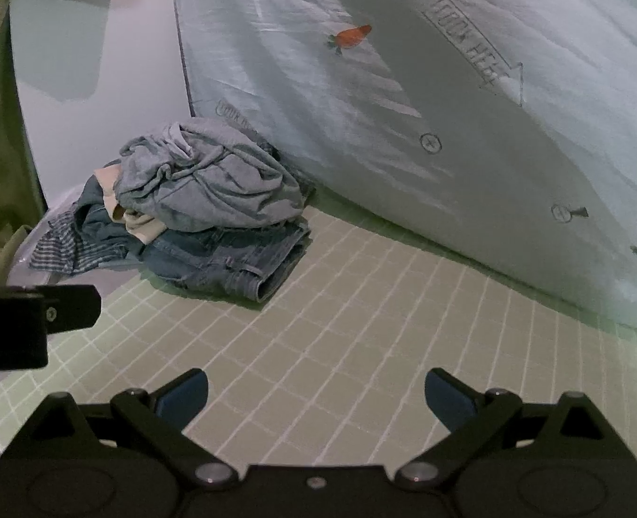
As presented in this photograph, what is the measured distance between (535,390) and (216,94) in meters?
0.729

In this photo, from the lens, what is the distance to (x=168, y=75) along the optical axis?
0.653m

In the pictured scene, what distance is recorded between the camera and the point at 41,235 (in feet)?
1.553

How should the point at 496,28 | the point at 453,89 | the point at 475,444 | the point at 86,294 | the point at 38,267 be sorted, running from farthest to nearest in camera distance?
the point at 38,267 → the point at 453,89 → the point at 496,28 → the point at 86,294 → the point at 475,444

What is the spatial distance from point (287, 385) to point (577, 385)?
33.1 cm

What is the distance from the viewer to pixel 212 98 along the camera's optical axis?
0.657 metres

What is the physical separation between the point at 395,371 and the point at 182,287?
0.929 feet

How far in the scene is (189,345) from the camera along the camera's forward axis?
0.362 meters

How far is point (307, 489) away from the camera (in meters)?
0.048

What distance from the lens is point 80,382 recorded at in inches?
12.13

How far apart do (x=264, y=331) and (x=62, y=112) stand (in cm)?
58.0

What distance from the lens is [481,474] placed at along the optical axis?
0.156ft

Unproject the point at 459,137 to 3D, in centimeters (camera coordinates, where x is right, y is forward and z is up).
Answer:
(17.1, 38.5, 15.0)

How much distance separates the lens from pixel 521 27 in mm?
254

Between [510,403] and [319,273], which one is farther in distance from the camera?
[319,273]

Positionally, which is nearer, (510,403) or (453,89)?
(510,403)

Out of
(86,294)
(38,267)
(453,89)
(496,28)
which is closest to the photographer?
(86,294)

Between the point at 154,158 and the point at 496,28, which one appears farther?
the point at 154,158

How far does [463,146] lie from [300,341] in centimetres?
30.2

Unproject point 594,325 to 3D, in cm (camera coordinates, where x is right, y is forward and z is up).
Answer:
(39.3, 37.4, -8.6)

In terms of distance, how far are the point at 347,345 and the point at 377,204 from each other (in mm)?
261

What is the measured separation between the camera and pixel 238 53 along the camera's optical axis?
21.01 inches

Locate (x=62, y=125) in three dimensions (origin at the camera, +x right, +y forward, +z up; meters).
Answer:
(-0.493, 0.506, 0.270)
